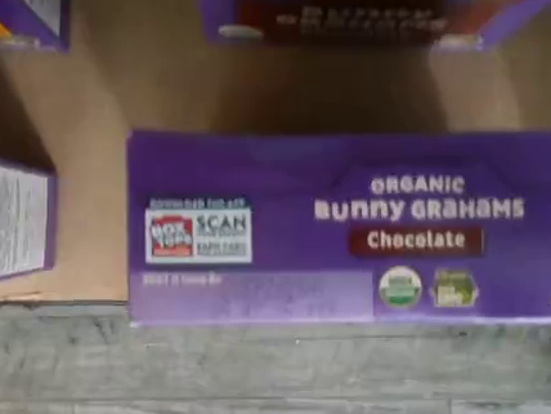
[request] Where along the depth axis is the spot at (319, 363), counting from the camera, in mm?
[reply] roughly 451 mm
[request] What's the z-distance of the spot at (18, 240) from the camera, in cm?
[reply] roughly 31.6 cm
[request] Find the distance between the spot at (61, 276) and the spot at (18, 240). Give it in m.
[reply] roughly 0.066 m
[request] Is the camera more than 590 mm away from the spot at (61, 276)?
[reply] no
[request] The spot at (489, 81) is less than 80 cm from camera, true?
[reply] yes
